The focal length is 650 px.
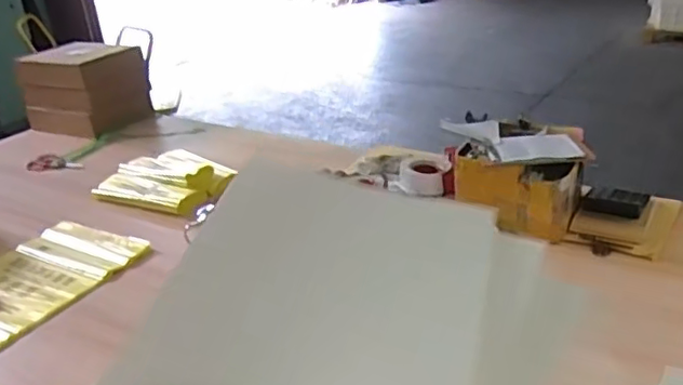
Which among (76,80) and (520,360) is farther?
(76,80)

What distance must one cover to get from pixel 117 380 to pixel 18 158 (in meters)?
1.754

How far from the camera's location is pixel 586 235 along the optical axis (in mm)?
1339

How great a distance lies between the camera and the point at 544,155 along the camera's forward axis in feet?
4.278

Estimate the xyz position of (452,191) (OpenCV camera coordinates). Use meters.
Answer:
(0.248, -0.001, 1.460)

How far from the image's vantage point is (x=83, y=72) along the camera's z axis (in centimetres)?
214.9

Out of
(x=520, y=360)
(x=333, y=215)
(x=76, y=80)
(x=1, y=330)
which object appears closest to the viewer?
(x=520, y=360)

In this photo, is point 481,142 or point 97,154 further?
point 97,154

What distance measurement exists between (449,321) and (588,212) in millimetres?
962

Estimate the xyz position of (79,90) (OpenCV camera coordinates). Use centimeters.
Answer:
(-87.2, -34.0, 217.4)

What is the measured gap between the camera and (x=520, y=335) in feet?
1.754

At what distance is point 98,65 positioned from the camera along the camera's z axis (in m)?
2.158

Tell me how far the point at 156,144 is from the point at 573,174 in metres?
1.368

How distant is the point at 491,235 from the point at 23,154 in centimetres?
179.9

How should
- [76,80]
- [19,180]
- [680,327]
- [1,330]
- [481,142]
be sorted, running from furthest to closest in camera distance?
[76,80] → [19,180] → [481,142] → [1,330] → [680,327]

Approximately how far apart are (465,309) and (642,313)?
0.621 meters

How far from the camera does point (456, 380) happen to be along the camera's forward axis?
50.6cm

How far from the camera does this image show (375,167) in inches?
62.57

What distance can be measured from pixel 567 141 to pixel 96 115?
155.2cm

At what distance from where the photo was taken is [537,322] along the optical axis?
54.2cm

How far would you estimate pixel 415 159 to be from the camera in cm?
159.7

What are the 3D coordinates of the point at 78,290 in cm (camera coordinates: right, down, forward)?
(-53.9, 20.0, 133.7)

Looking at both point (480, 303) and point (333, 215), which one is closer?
point (480, 303)
